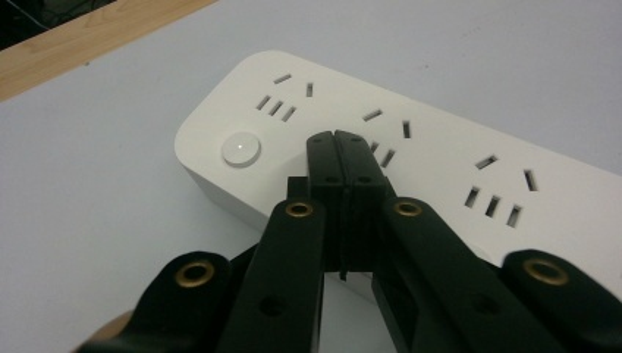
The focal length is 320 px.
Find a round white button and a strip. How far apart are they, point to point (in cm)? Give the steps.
Round white button: pixel (242, 149), depth: about 12.4 cm
Strip: pixel (440, 170), depth: about 11.1 cm
Difference in the image plane: about 7.2 cm
Depth difference = 12.4 - 11.1 = 1.3 cm
Total distance = sqrt(difference in the image plane^2 + depth difference^2) = sqrt(7.2^2 + 1.3^2) = 7.3 cm
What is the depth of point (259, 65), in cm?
14.8
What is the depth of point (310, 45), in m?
0.197
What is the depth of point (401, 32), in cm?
19.2
